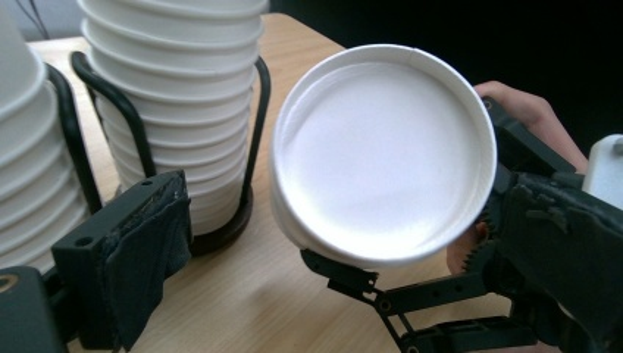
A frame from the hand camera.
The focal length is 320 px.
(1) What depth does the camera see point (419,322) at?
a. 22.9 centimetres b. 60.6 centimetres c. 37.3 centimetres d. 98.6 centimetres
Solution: a.
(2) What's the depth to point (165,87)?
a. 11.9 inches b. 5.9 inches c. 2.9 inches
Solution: b.
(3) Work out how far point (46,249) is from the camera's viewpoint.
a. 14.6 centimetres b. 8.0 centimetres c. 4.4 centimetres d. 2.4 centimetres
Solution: a.
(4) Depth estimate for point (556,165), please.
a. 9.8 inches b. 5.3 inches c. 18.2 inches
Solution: b.
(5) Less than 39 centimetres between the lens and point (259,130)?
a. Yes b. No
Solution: a.
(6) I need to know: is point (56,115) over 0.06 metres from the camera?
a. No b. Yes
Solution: b.
